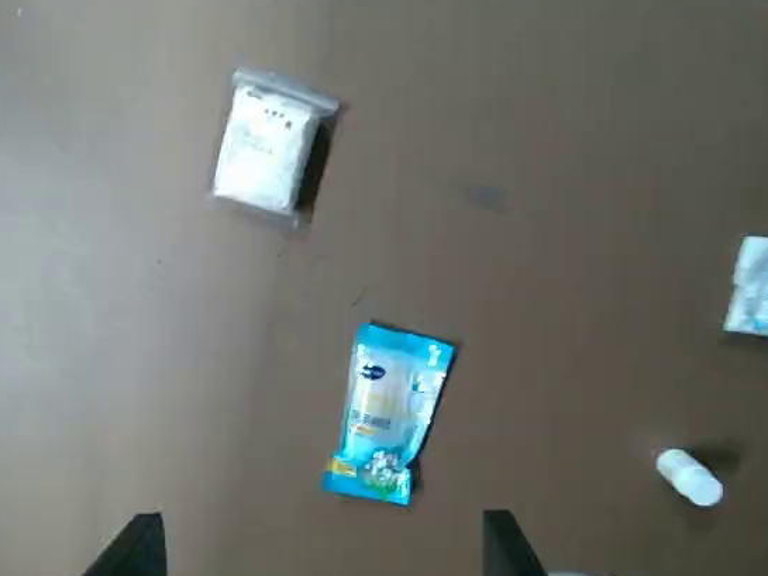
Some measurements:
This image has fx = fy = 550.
Along the gripper's pointing direction, the medical cotton swabs at (x=388, y=414) lies ahead of the fingertips by 0.373 meters.
Compared with the jaws, the medical cotton swabs at (x=388, y=414) is off to the right.
